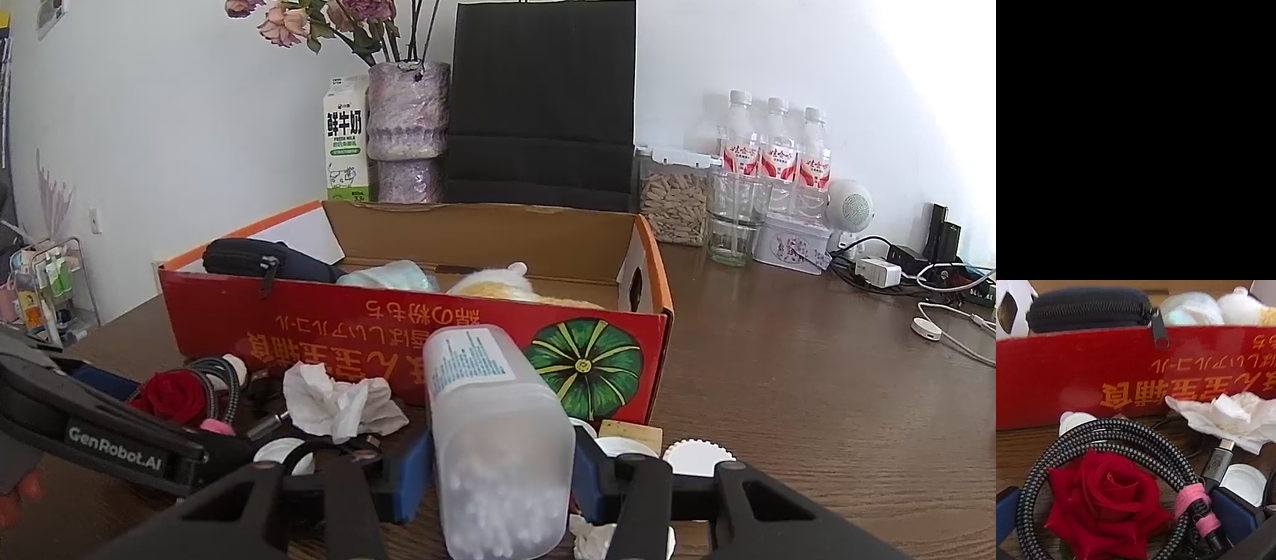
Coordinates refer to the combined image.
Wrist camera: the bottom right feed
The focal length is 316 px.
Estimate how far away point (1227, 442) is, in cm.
16.7
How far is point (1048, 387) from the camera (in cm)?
18.1
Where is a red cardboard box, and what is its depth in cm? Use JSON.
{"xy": [1045, 380], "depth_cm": 17.6}
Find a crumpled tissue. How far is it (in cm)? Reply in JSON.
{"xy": [1248, 418], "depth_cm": 17.2}
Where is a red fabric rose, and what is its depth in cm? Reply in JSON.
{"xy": [1108, 502], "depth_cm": 12.6}
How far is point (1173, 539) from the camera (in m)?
0.13
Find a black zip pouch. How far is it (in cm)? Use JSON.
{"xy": [1087, 311], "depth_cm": 15.8}
